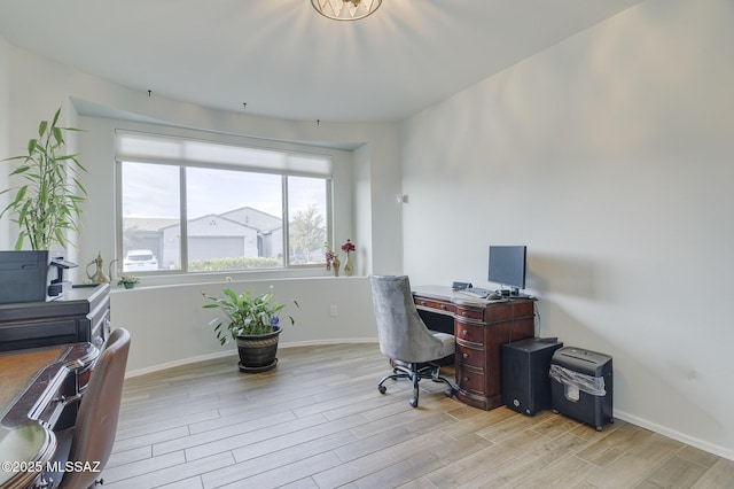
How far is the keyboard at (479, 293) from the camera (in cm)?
322.7
